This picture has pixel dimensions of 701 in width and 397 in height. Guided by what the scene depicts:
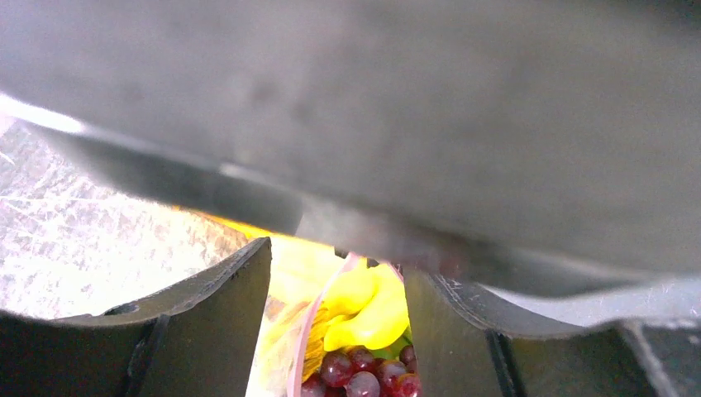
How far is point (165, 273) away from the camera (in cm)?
50.1

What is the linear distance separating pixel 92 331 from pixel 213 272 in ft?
0.182

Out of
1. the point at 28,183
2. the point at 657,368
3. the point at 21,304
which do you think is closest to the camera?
the point at 657,368

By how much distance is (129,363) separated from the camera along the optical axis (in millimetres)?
54

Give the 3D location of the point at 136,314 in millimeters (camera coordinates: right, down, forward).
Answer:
(-43, 23, 71)

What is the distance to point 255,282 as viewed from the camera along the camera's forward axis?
12.5cm

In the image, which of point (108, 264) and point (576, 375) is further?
point (108, 264)

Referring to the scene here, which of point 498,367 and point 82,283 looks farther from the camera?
point 82,283

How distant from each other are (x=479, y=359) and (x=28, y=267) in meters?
0.654

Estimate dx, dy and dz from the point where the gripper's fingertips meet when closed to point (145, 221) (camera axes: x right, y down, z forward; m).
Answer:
(-0.306, 0.014, 0.390)

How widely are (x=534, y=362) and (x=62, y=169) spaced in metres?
0.736

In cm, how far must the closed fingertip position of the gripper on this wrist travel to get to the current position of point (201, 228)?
44.3

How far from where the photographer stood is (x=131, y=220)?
1.773 ft

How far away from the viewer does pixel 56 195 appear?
1.835ft

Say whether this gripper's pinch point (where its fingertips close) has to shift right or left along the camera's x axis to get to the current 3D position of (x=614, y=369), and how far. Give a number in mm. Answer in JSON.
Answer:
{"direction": "right", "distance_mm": 32}

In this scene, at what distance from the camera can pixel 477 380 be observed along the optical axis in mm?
63

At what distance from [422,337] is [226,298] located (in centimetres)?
5.7

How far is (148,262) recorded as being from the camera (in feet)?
1.666

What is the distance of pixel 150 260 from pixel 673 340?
57.7 centimetres

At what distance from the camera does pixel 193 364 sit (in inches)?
2.98

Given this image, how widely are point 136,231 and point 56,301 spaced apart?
13.1cm

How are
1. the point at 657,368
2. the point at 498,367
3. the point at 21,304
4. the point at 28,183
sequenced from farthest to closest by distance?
the point at 28,183
the point at 21,304
the point at 498,367
the point at 657,368

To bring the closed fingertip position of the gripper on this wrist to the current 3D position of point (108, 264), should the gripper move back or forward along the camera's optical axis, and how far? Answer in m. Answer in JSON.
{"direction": "forward", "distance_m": 0.357}

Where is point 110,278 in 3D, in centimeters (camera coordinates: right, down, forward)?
(-33.6, 10.9, 49.6)

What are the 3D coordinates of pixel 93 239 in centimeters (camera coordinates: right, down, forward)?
(-38.0, 5.7, 52.4)

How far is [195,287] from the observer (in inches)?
3.54
